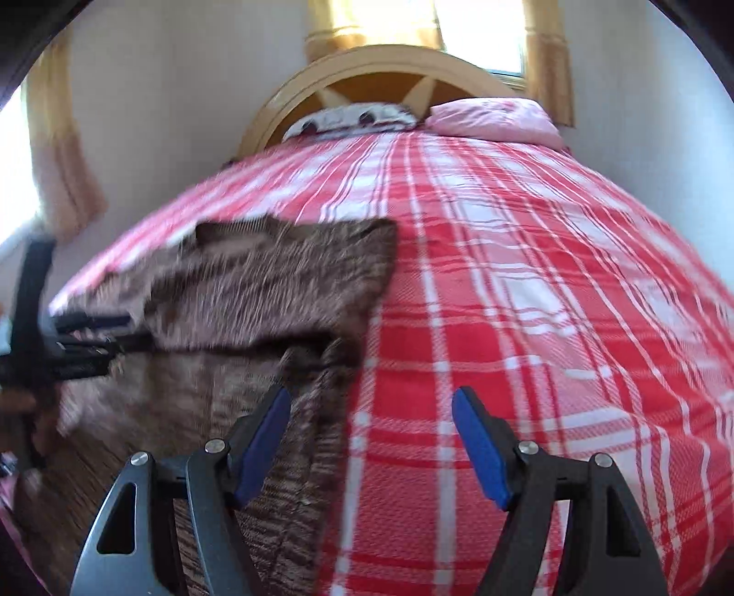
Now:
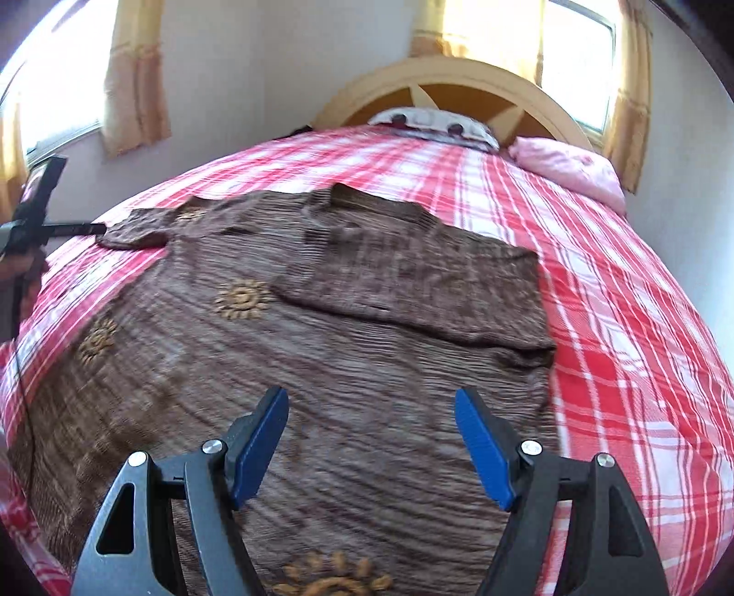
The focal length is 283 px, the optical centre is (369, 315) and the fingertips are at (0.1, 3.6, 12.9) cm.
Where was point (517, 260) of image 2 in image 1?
[366, 235]
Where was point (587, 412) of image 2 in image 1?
[426, 428]
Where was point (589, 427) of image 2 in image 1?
[423, 455]
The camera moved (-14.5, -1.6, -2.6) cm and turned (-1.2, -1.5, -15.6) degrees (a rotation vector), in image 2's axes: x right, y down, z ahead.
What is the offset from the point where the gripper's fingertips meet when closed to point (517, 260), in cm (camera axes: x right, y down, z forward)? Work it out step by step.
In image 1: (366, 235)
Lens distortion: too large to triangulate
Estimated depth ≈ 28.5 cm
Right of the camera ≈ 16.7 cm
Down from the camera ≈ -6.2 cm
Offset = (right, down, depth) - fingertips = (16.7, -6.2, 28.5) - (0.1, 3.6, 12.9) = (16.6, -9.8, 15.6) cm
Would the fingertips close on that exact spot? no
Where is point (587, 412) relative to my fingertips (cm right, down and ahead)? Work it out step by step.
In image 1: (426, 428)
Lens distortion: too large to triangulate
Estimated depth ≈ 15.2 cm
Right of the camera ≈ 16.0 cm
Down from the camera ≈ 7.1 cm
Offset = (right, down, depth) - fingertips = (16.0, 7.1, 15.2) - (0.1, 3.6, 12.9) = (15.9, 3.5, 2.3) cm
Would the fingertips close on that exact spot? no
